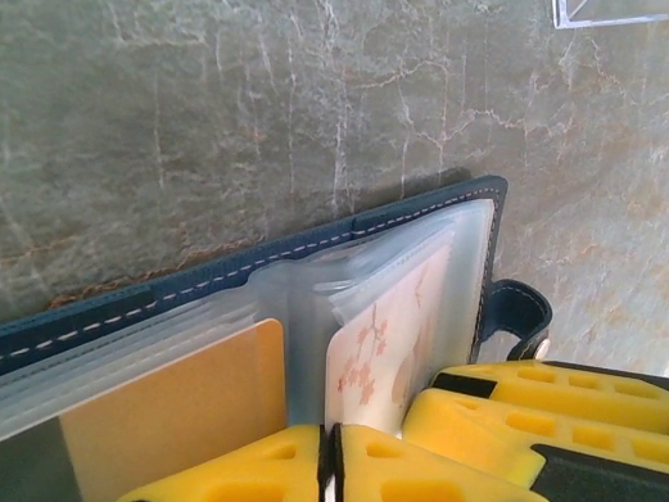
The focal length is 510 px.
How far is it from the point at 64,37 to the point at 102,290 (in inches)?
1.34

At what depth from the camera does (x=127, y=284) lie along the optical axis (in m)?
0.08

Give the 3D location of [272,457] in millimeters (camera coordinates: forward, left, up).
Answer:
(76, 9, -32)

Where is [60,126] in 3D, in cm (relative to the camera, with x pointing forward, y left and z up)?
(6.3, 3.4, 1.6)

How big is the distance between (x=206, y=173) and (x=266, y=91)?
0.02 metres

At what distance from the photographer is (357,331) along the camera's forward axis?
97mm

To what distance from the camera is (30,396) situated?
63 mm

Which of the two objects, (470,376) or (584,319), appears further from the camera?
(584,319)

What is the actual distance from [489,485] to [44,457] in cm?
5.9

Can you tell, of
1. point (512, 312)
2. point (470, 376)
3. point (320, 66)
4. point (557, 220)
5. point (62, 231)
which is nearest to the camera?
point (62, 231)

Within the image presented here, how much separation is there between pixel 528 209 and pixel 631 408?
70 mm

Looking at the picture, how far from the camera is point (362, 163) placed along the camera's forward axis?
0.343 feet

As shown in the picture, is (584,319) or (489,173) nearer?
(489,173)

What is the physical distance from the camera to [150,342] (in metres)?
0.07

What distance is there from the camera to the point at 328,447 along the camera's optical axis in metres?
0.09

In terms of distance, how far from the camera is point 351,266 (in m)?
0.10

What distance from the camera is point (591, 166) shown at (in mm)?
199

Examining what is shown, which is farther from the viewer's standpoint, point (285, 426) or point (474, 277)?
point (474, 277)

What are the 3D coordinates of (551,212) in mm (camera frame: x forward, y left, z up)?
(185, -79, 14)

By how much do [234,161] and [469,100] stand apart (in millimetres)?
69

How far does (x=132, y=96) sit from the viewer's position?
6.8cm

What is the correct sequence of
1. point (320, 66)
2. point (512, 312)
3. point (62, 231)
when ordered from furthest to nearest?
point (512, 312), point (320, 66), point (62, 231)

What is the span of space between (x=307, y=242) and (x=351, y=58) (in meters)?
0.04
